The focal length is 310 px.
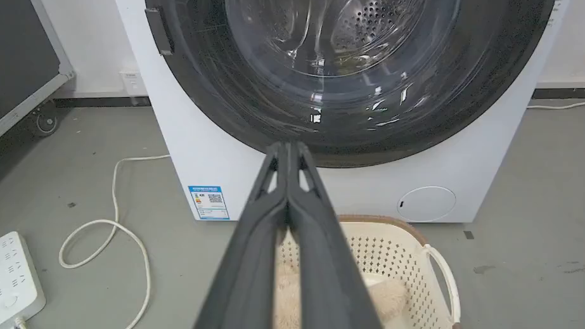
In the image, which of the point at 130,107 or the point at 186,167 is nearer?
the point at 186,167

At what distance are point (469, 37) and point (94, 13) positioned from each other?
108.6 cm

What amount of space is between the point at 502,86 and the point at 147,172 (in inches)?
33.57

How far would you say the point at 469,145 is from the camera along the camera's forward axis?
1.693 ft

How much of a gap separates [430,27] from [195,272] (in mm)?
614

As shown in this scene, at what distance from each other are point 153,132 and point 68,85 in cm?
43.2

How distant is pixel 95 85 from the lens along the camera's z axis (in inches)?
44.13

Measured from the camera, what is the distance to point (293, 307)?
467 mm

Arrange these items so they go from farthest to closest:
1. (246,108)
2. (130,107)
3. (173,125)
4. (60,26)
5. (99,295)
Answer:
(130,107) > (60,26) > (99,295) > (173,125) > (246,108)

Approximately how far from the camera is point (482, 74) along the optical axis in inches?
15.09

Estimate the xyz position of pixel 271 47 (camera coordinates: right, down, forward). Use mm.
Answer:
(-32, -177, 456)

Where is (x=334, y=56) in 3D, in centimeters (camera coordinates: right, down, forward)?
(6.5, -16.9, 46.9)

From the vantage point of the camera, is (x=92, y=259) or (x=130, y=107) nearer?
(x=92, y=259)

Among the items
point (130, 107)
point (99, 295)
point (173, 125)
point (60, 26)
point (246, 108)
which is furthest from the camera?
point (130, 107)

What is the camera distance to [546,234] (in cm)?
65.8

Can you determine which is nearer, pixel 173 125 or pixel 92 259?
pixel 173 125

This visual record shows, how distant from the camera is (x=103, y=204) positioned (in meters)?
0.811

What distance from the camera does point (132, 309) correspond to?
606 mm

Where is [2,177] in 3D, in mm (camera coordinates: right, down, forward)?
(-886, 41, 930)

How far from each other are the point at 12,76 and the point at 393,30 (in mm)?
1075

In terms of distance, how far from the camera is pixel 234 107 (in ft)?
1.489

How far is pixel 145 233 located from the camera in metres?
0.731

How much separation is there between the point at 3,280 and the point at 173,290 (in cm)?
36.1
